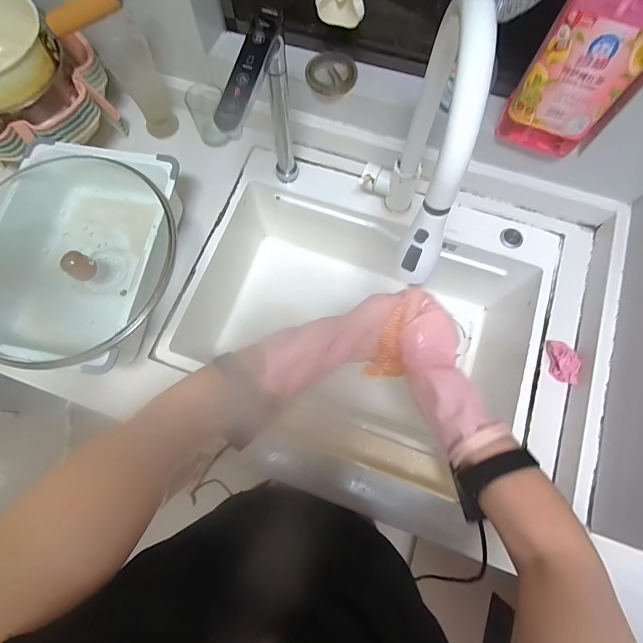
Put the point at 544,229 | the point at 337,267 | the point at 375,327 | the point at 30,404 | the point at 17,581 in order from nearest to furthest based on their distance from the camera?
the point at 17,581
the point at 375,327
the point at 544,229
the point at 337,267
the point at 30,404

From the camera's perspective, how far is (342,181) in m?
0.68

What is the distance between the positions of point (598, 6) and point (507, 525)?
1.784 feet

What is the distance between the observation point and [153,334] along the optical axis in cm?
59.8

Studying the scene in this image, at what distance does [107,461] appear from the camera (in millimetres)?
261

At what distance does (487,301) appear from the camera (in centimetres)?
85.2

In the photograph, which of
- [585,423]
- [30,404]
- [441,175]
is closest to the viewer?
[441,175]

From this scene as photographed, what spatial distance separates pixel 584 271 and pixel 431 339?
0.37m

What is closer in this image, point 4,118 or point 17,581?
point 17,581

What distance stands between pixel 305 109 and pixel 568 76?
0.40 m

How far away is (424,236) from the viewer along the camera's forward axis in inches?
14.79

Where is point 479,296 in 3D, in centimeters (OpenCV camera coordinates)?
(38.1, -5.8, 87.0)

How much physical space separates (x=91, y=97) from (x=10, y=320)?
0.39 m

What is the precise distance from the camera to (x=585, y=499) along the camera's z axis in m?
0.46

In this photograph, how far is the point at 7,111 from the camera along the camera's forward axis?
55.7 cm

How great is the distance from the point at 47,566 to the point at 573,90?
676 mm

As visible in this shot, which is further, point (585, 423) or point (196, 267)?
point (196, 267)

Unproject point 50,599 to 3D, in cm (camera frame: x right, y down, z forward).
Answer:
(-13.7, 14.1, 17.6)

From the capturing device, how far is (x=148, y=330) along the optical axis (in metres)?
0.59

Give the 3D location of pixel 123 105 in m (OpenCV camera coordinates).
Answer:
(-0.399, -0.434, 0.729)

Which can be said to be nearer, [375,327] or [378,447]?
[375,327]

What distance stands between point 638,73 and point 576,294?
1.028ft

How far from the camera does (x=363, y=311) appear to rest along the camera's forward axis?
432 millimetres
